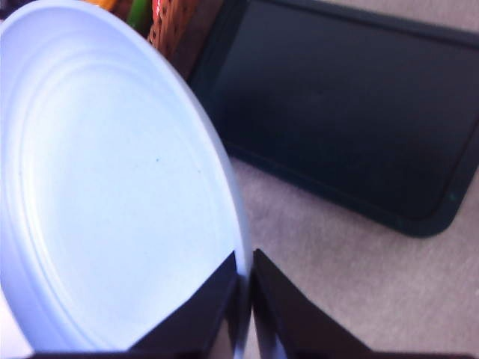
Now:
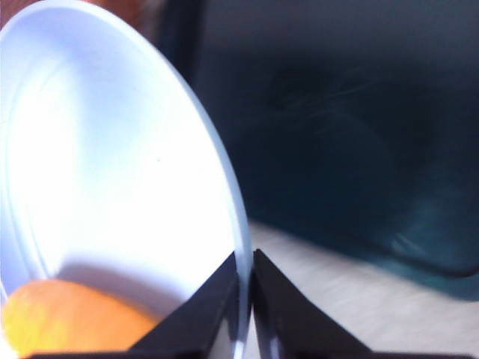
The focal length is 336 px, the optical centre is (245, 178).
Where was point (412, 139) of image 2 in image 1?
[401, 130]
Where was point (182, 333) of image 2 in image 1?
on the gripper
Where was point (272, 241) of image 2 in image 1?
[283, 189]
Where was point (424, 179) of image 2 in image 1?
[405, 157]
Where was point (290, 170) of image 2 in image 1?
[310, 139]
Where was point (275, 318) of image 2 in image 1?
on the gripper
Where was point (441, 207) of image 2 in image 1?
[412, 176]
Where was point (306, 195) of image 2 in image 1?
[319, 158]
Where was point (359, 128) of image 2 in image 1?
[368, 117]
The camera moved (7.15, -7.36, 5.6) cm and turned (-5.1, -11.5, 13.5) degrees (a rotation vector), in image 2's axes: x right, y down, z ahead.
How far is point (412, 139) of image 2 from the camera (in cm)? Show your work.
Match in image 1: (401, 130)
Lens distortion: small
Without the rotation = (401, 130) rotated by (5.1, 11.5, -13.5) degrees = (475, 42)
Parallax in y = 42 − 139 = -97 px
Pixels from centre = 42 − 178 = -136 px
Depth = (focal length × move down − pixels from centre × move ahead) / parallax = (336 × (-7.36) − (-136) × 5.6) / (-97) = (-2472.96 − (-761.6)) / (-97) = -1711.36 / (-97) = 17.6 cm
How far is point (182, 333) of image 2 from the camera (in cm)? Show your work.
Match in image 1: it moves with the camera, so can't triangulate
Depth by eye ≈ 7.0 cm
